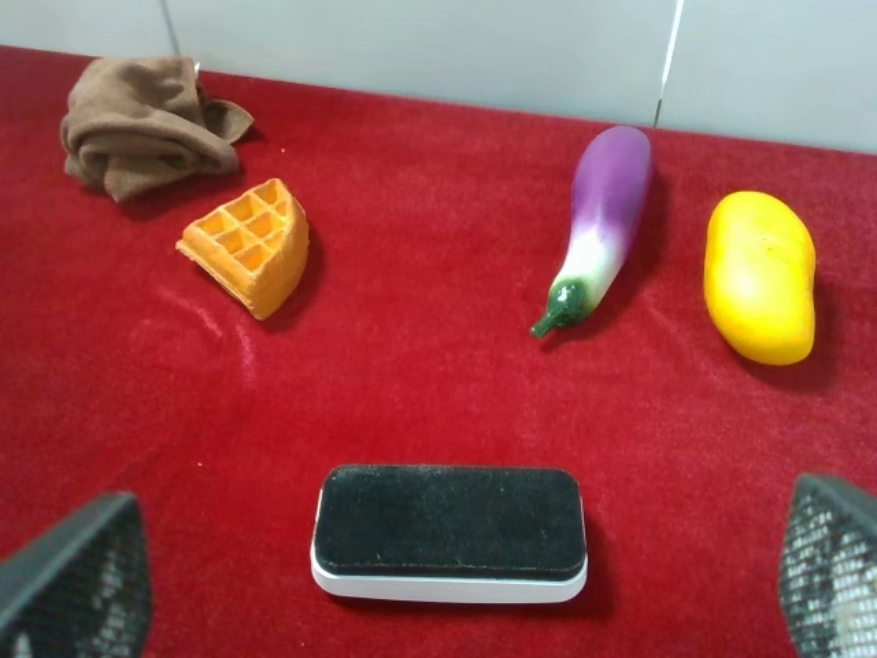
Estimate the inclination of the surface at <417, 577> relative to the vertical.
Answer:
18°
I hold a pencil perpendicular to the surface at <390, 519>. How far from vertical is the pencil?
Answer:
2°
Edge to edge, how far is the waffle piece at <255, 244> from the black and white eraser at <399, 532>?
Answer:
140 millimetres
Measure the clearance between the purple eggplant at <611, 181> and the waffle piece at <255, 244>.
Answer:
151 millimetres
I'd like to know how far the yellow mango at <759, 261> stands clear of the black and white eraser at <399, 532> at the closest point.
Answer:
139 millimetres
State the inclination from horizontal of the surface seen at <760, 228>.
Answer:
5°
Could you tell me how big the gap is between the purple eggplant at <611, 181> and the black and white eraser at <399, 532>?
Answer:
110 millimetres
